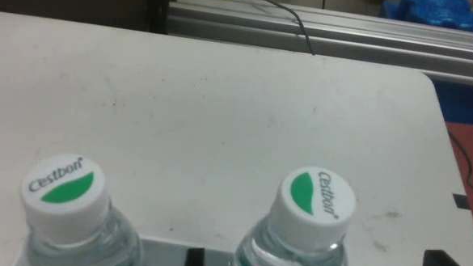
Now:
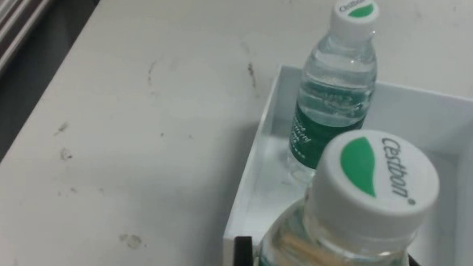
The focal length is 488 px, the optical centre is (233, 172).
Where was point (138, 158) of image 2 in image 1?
out of view
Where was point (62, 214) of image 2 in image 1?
out of view
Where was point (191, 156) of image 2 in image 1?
out of view
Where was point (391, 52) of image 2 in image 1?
[237, 168]
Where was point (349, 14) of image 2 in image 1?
[45, 199]
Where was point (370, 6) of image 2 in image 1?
[89, 179]
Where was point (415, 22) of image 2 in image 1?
[269, 126]
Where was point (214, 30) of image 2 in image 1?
[0, 144]
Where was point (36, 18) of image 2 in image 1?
out of view
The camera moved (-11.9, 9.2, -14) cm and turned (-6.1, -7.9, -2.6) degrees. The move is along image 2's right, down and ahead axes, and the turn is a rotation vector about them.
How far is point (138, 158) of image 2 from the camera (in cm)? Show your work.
Same point in image 1: out of view, so can't triangulate
Estimated depth ≈ 48.6 cm
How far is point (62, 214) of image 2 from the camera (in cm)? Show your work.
Same point in image 1: out of view, so can't triangulate
Estimated depth ≈ 44.8 cm
